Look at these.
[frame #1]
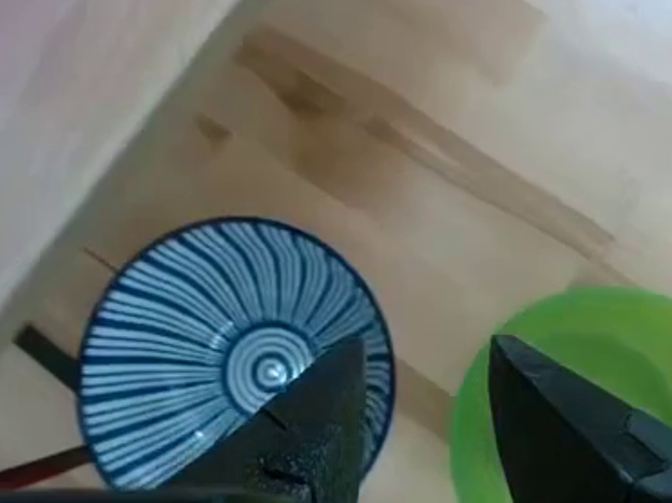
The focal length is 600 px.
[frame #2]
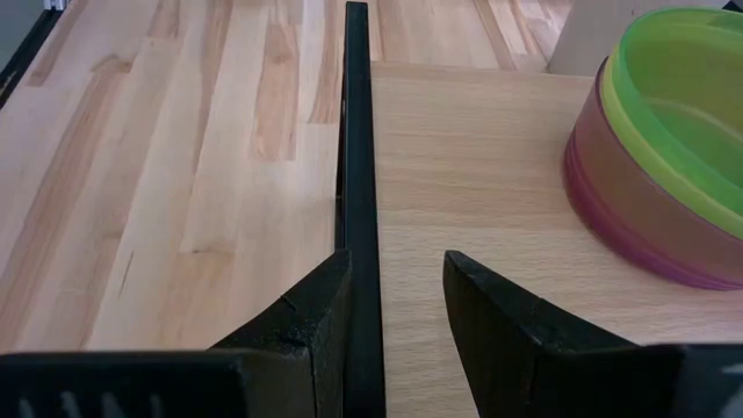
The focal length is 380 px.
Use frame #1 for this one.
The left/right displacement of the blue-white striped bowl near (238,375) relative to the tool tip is 0.076 m left.
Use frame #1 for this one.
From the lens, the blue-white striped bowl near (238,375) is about 0.263 m away.
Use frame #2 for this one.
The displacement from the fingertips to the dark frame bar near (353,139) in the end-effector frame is 0.017 m left, 0.030 m up and 0.047 m forward.
